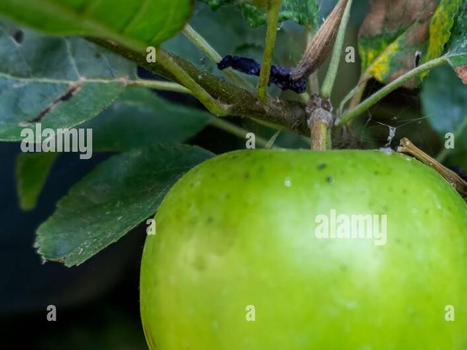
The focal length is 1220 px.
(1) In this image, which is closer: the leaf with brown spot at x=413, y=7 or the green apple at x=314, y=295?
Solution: green apple
